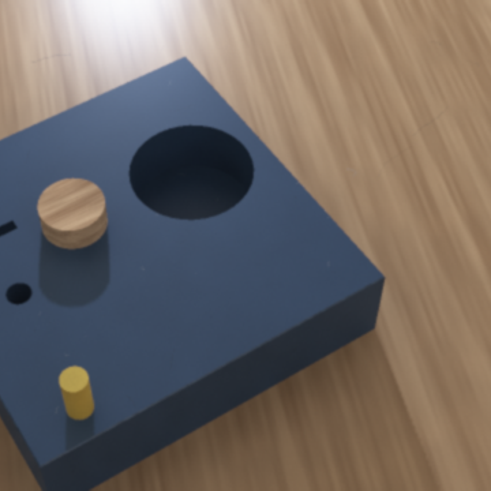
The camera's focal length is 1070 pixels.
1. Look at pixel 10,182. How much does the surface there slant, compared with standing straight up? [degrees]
90
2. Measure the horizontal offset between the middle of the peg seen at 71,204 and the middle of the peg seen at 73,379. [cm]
8
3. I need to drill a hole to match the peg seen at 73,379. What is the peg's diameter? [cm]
1
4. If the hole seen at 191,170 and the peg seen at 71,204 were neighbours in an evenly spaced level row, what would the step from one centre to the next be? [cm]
5
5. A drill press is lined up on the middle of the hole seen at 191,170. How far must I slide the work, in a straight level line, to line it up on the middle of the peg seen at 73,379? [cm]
11
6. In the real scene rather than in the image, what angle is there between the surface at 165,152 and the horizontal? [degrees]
90
